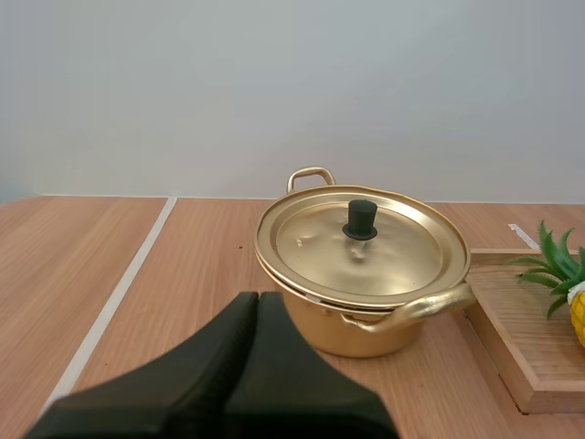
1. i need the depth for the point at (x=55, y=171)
468 mm
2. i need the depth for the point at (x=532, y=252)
359 mm
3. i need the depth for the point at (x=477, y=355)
278 mm
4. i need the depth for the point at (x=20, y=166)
463 mm
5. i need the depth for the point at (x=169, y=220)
440 mm
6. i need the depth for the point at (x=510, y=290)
333 mm
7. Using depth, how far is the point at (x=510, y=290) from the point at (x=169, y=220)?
381 mm
